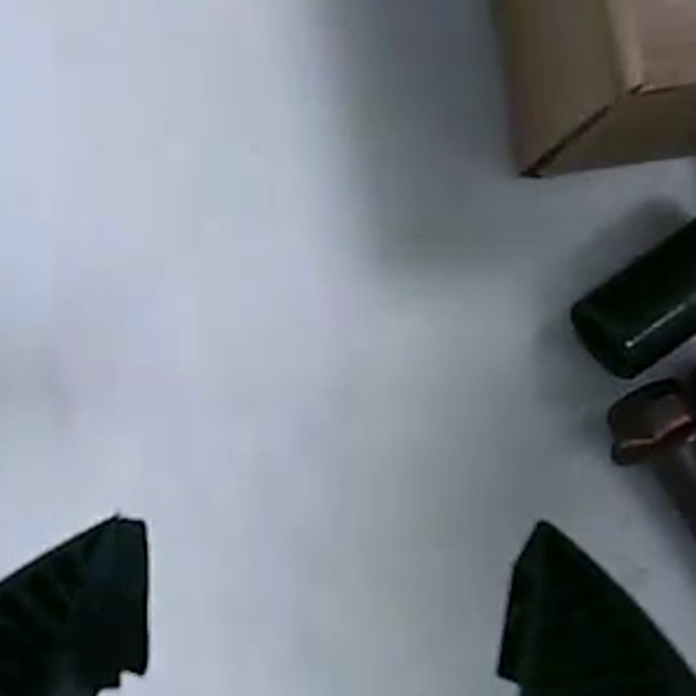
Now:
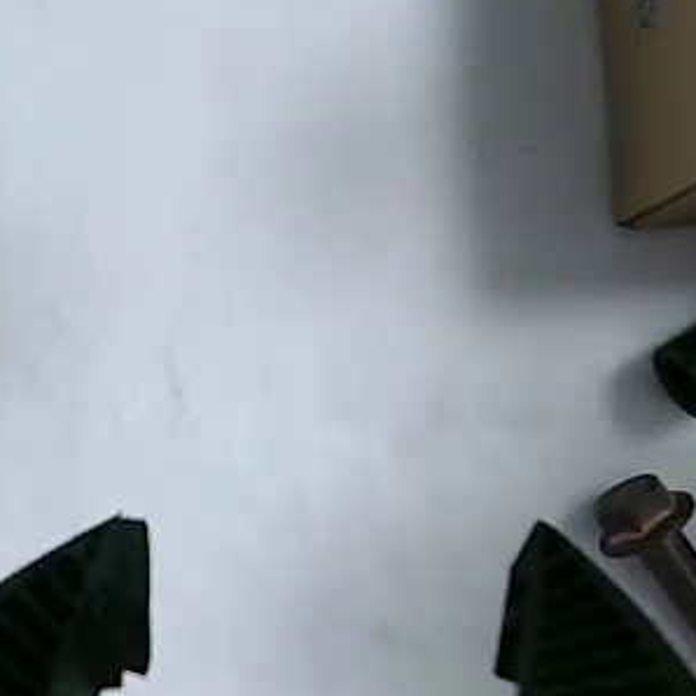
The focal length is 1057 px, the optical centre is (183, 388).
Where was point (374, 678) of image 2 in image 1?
[306, 687]
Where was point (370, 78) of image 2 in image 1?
[242, 39]
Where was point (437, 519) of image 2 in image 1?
[358, 510]
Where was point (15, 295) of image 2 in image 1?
out of view
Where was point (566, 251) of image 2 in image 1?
[470, 208]
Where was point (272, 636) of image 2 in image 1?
[191, 653]
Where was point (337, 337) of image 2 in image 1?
[232, 323]
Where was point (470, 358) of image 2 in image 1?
[377, 333]
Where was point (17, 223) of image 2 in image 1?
out of view
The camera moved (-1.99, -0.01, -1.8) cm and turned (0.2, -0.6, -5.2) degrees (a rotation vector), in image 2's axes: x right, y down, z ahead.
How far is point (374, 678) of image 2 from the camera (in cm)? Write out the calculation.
In image 1: (306, 687)
Lens distortion: small
Corrected for the turn = (306, 687) rotated by (-0.2, 0.6, 5.2) degrees = (289, 702)
Parallax in x = 289 - 374 = -85 px
Pixels from centre = 289 - 183 = 106 px
Depth = (focal length * move right - pixels from centre * move ahead) / parallax = (1057 * (-1.99) - 106 * (-1.8)) / (-85) = (-2103.43 - (-190.8)) / (-85) = -1912.63 / (-85) = 22.5 cm
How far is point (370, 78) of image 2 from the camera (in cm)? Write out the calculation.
In image 1: (242, 39)
Lens distortion: small
Corrected for the turn = (242, 39) rotated by (-0.2, 0.6, 5.2) degrees = (284, 50)
Parallax in x = 284 - 370 = -86 px
Pixels from centre = 284 - 183 = 101 px
Depth = (focal length * move right - pixels from centre * move ahead) / parallax = (1057 * (-1.99) - 101 * (-1.8)) / (-86) = (-2103.43 - (-181.8)) / (-86) = -1921.63 / (-86) = 22.3 cm
